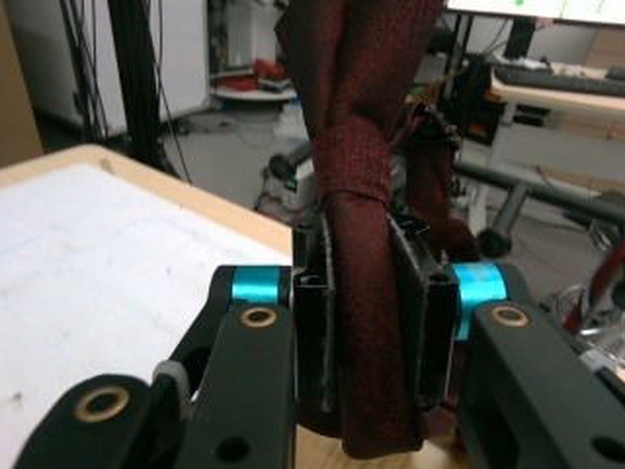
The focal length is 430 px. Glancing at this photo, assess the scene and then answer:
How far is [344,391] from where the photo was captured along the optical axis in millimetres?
88

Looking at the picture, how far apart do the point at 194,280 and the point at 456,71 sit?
2434 mm

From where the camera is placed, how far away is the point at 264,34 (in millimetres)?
2817

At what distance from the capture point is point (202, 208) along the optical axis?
21.08 inches

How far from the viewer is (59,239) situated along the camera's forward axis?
1.425 feet

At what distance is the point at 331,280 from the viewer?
0.261 ft

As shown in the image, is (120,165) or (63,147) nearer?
(120,165)

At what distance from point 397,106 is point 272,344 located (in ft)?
0.211

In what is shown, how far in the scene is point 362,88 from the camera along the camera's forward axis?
0.095 metres

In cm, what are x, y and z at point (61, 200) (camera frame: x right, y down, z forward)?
(-29.6, -4.0, 49.8)

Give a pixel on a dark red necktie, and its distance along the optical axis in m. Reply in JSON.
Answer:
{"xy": [358, 225], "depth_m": 0.093}

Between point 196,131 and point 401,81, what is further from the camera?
point 196,131

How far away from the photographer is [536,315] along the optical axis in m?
0.069

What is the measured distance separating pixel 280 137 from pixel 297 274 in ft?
8.016

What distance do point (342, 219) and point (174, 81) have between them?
253.2 cm

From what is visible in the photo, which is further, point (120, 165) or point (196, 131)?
point (196, 131)

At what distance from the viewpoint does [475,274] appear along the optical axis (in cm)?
8.3

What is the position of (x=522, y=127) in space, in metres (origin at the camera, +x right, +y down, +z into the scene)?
(0.783, -0.397, 1.575)
